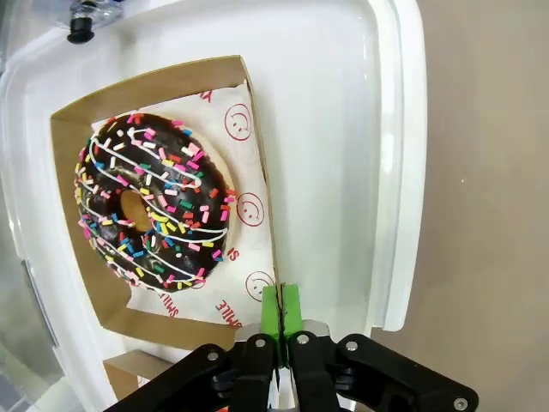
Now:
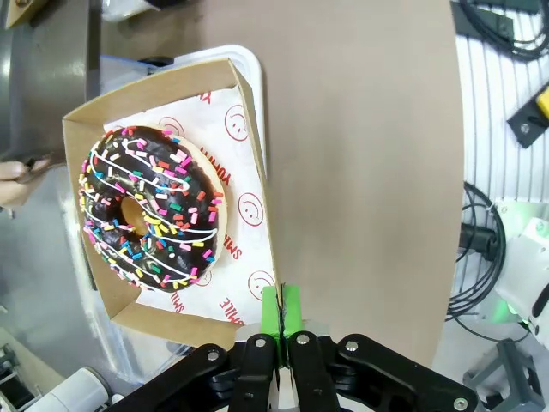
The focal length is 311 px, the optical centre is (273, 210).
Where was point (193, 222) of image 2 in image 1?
moved
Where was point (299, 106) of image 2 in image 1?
[493, 139]
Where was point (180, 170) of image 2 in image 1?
moved
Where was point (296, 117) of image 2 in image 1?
[482, 164]
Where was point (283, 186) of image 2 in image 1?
[422, 320]
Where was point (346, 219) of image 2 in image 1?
[514, 364]
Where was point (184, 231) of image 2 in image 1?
moved
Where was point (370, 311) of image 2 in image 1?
out of view
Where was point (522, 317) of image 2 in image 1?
out of view
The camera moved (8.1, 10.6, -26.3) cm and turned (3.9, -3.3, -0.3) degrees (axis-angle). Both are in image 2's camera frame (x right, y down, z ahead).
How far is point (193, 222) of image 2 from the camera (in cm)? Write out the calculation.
In image 1: it moved, so can't triangulate
Depth ≈ 14.1 cm
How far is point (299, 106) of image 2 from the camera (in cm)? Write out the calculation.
In image 1: (493, 139)
Lens distortion: too large to triangulate
Depth ≈ 38.1 cm
